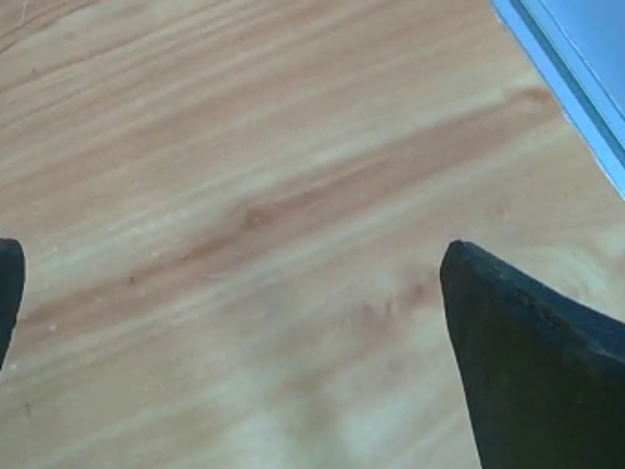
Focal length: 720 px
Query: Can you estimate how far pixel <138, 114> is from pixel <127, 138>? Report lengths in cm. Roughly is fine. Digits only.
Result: 1
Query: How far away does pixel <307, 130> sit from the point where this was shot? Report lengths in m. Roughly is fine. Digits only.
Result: 0.30
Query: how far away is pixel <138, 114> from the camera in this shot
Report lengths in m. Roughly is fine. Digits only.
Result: 0.29
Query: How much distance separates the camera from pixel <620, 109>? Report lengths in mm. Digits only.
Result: 352
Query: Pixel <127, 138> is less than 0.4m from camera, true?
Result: Yes.
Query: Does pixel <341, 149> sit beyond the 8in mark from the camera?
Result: Yes.
